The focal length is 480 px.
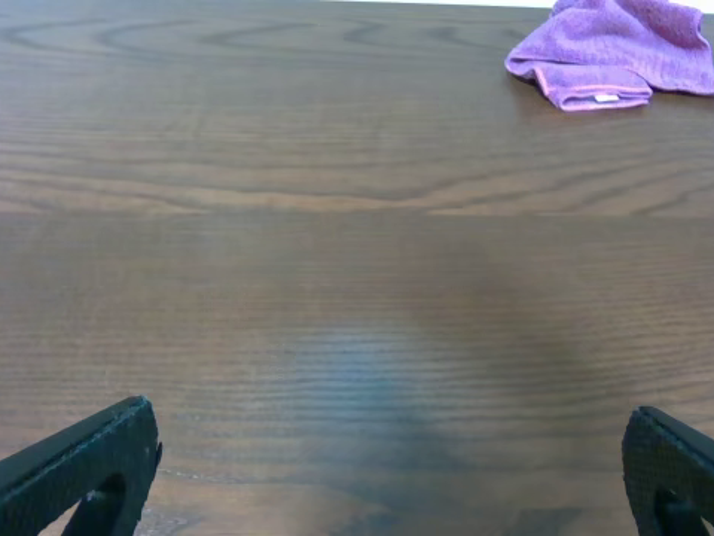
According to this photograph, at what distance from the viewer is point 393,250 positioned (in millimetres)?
296

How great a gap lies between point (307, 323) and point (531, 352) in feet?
0.395

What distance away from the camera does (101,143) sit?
1.197ft

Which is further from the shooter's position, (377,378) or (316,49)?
(316,49)

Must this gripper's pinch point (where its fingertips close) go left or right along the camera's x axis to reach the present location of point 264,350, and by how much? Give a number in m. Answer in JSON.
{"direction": "left", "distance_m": 0.053}

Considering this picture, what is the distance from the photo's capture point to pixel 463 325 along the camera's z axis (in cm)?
26.1

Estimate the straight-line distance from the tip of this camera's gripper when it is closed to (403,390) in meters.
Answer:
0.146

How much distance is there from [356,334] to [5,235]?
0.225 metres

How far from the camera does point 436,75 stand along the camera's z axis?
431mm

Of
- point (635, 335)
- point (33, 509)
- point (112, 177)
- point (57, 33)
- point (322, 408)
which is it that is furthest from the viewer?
point (57, 33)

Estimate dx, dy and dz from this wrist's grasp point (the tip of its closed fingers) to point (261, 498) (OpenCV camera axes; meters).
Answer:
(-0.046, 0.063, 0.112)

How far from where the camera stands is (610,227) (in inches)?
12.18

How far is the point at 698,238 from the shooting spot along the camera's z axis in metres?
0.302

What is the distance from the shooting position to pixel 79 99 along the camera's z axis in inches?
15.87

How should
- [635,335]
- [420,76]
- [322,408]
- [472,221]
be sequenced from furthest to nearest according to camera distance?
[420,76]
[472,221]
[635,335]
[322,408]

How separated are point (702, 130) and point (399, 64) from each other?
0.266 metres

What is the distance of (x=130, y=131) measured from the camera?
37.5cm

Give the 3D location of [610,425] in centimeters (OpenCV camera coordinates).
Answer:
(12.2, 7.6, 22.4)

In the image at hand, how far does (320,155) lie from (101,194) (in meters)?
0.149

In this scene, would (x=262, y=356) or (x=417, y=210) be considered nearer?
(x=262, y=356)

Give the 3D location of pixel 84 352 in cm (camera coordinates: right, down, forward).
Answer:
(-13.8, 4.3, 25.3)

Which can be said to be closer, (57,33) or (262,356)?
(262,356)

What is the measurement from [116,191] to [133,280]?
83mm

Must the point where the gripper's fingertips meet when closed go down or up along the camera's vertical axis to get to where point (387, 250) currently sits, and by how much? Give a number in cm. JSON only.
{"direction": "up", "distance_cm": 4.5}

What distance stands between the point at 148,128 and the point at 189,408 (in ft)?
0.782

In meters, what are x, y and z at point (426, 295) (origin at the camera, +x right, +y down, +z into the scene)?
(0.040, 0.016, 0.274)

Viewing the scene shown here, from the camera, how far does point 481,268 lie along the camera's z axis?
287 millimetres
